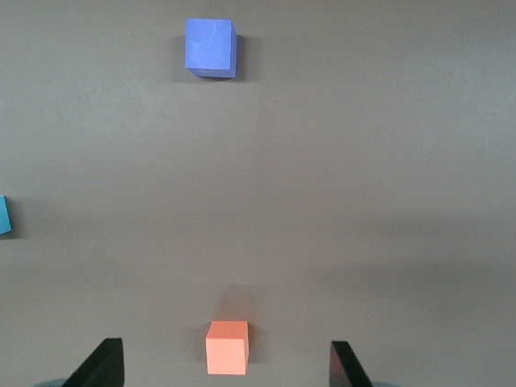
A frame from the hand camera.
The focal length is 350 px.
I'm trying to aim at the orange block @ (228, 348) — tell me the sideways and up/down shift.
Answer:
24 millimeters left and 185 millimeters down
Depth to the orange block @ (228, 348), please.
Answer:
Approx. 548 millimeters
